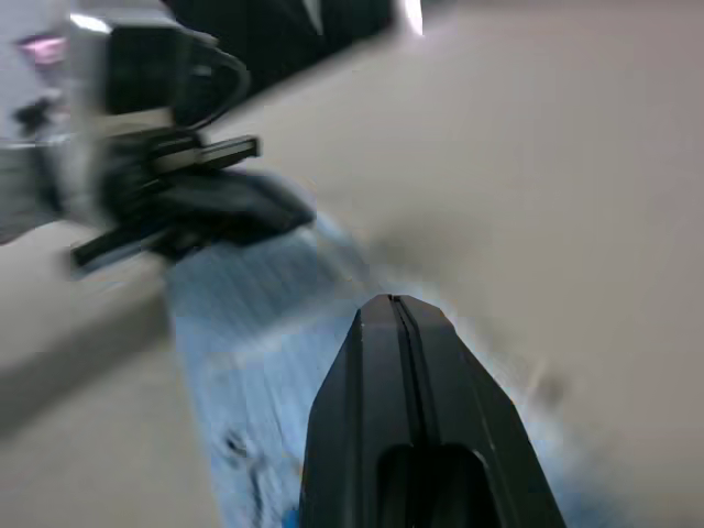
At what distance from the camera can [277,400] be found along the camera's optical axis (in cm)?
19.3

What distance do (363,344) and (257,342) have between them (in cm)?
16.7

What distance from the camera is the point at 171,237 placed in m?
0.211

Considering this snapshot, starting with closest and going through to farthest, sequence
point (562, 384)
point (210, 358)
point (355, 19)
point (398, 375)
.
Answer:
point (398, 375) → point (562, 384) → point (210, 358) → point (355, 19)

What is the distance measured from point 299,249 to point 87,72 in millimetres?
149

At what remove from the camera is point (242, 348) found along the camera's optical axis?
23.1 cm

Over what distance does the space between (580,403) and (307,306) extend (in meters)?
0.139

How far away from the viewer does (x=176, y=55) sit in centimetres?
19.9

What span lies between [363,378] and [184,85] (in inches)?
7.67

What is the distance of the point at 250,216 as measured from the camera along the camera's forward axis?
180 millimetres

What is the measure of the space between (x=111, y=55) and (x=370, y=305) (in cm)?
17.3

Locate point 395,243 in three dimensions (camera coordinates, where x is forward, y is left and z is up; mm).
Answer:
(266, -30, 13)

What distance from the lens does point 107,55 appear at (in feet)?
0.599

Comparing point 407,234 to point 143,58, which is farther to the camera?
point 407,234

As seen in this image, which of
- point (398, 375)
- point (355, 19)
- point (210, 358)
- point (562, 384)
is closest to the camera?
point (398, 375)

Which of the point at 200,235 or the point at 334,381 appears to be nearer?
the point at 334,381

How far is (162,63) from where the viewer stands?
19.7cm

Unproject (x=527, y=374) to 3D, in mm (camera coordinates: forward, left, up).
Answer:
(167, -70, -42)

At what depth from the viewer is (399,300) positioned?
8.8 cm

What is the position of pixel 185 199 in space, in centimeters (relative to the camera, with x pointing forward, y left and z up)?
(19.5, 7.2, 2.9)

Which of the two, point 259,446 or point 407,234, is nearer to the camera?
point 259,446

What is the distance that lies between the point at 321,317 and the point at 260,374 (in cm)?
4.3

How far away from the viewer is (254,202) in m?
0.181
